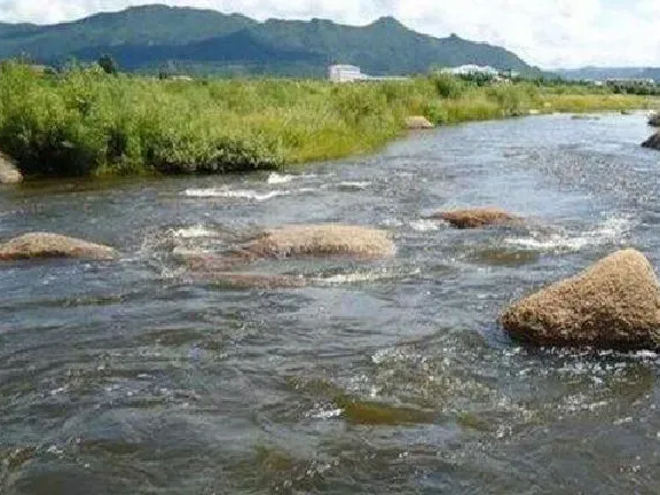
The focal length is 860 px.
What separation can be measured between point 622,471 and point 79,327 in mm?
9061

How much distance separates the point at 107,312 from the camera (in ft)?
50.3

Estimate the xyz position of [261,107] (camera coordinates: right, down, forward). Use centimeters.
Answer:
(-378, -779, 4777)

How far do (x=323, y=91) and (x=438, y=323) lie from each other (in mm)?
49581

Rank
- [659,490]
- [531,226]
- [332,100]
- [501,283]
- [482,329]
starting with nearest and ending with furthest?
[659,490], [482,329], [501,283], [531,226], [332,100]

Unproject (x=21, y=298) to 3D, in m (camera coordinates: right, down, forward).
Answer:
(-5.85, 0.97, 16.28)

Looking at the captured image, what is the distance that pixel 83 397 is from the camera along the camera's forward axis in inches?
443

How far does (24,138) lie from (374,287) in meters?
23.6

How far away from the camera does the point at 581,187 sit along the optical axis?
31.8 meters

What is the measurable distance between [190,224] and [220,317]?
31.5 ft

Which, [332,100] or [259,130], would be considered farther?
[332,100]

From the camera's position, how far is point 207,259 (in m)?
19.0

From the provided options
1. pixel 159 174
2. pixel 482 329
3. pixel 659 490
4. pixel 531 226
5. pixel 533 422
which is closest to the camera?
pixel 659 490

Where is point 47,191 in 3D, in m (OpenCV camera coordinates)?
(-10.36, -2.04, 31.55)

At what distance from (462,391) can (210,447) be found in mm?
3536

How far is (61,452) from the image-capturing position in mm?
9656

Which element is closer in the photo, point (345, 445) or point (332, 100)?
point (345, 445)

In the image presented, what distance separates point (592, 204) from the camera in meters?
27.5

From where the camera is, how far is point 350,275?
17673 mm

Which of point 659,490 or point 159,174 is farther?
point 159,174

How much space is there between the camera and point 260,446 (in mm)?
9779

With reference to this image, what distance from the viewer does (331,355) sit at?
12.9 m

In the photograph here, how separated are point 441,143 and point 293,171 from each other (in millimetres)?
17653
